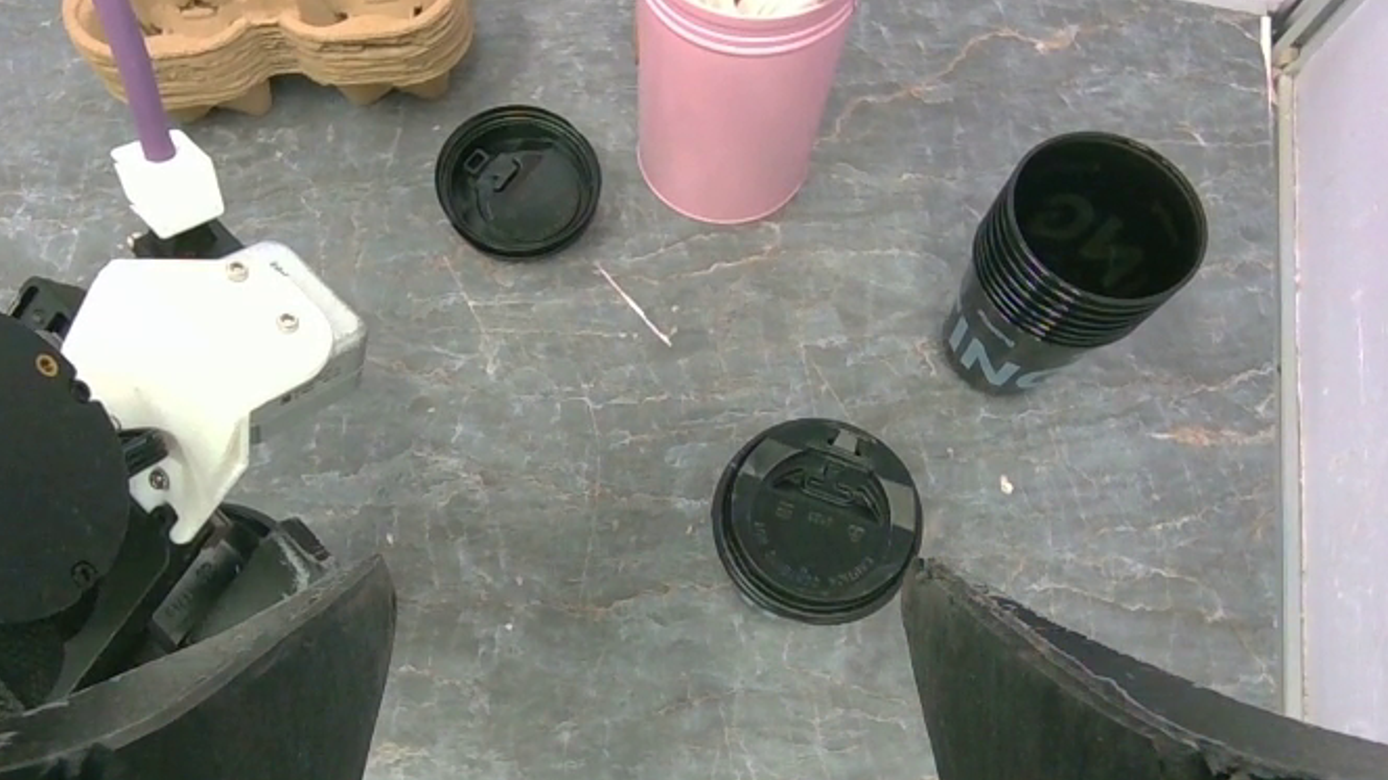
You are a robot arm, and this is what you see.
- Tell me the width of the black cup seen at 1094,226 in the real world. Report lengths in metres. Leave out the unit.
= 0.084
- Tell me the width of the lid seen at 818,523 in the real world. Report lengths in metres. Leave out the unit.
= 0.086
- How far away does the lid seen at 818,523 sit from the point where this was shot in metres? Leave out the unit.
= 0.377
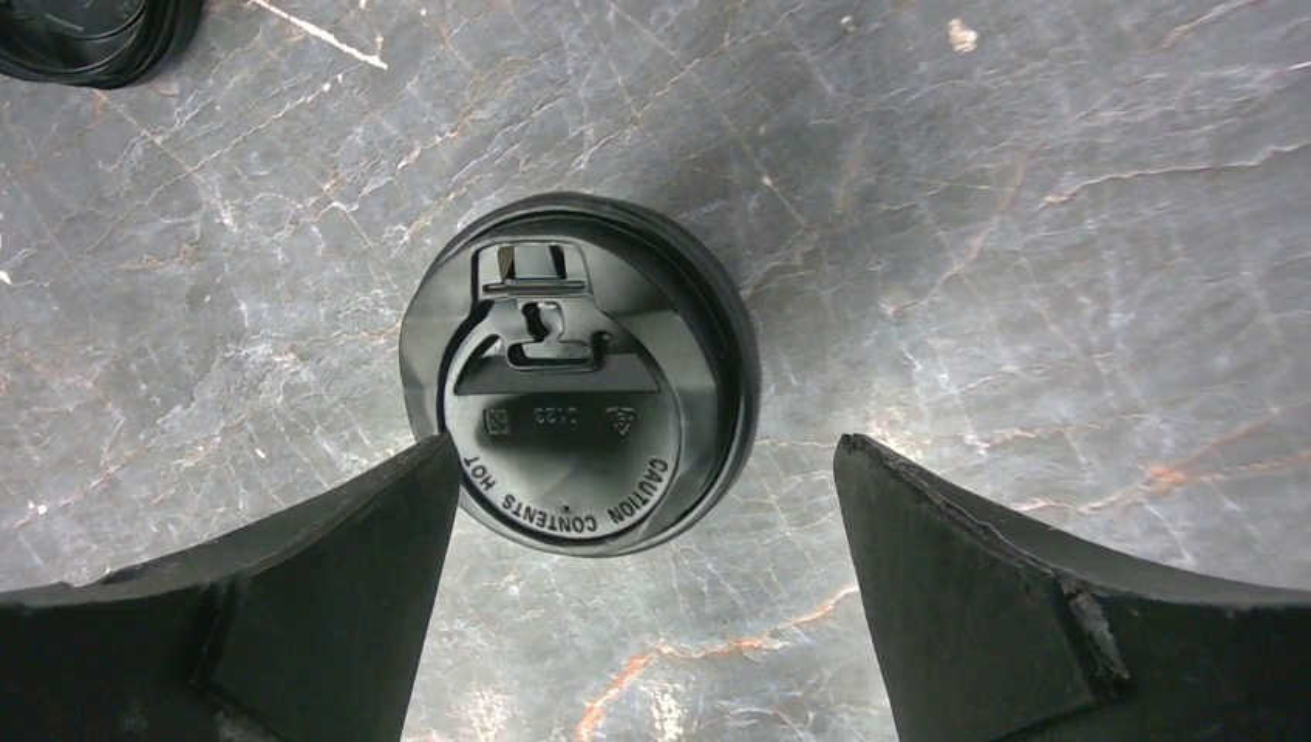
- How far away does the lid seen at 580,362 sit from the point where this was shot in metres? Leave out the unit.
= 0.146
